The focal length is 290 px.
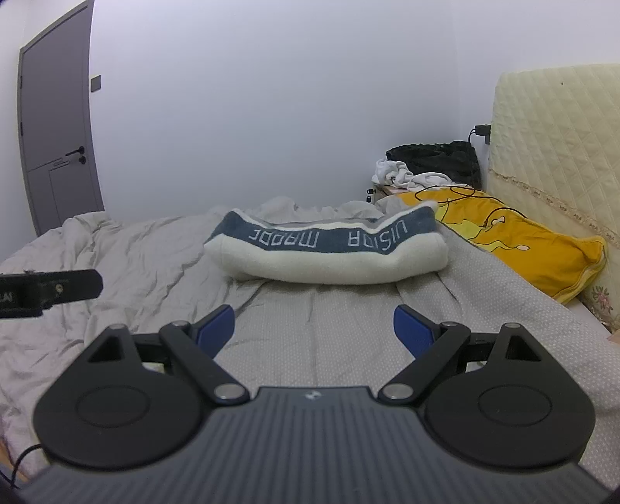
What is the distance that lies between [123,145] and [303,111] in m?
0.995

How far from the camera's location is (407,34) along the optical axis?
0.969 metres

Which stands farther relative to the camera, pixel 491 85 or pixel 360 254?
pixel 491 85

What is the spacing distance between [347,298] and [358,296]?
1.9cm

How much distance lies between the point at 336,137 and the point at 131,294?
100.7cm

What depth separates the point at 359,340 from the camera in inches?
14.14

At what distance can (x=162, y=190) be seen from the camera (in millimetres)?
1328

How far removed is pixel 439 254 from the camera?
43.5 centimetres

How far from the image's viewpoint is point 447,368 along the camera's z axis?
6.7 cm

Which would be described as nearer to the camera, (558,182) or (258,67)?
(558,182)

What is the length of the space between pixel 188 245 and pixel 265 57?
91.7 centimetres

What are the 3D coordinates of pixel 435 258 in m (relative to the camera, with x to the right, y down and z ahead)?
(0.192, 0.021, 0.437)

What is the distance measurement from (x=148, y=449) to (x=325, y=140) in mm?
1259

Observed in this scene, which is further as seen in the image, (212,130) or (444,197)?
(212,130)

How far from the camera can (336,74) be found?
1071mm

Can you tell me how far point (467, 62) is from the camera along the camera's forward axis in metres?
0.974

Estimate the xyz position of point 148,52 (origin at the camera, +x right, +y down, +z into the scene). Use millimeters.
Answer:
(-864, -992, 1030)

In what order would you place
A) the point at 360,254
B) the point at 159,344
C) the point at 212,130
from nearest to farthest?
the point at 159,344, the point at 360,254, the point at 212,130

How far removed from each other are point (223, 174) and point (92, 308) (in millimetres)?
954

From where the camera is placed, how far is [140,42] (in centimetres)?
100.1

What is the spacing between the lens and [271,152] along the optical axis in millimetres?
1226

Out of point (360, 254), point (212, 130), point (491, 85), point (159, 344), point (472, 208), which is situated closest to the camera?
point (159, 344)

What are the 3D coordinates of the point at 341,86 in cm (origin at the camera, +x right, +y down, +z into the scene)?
(10.7, -68.3, 109.3)
